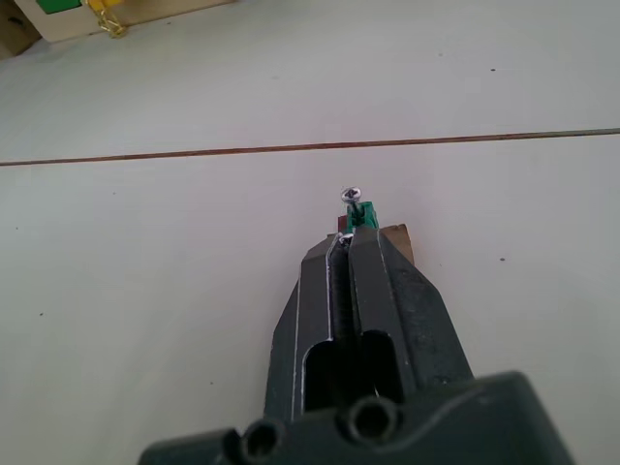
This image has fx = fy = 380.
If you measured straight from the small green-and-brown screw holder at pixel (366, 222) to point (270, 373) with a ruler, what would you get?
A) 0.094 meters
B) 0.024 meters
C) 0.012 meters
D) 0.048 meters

D

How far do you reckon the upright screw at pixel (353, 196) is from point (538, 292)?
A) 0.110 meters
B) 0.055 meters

B

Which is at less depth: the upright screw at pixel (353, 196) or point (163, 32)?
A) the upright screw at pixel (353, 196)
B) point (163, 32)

A

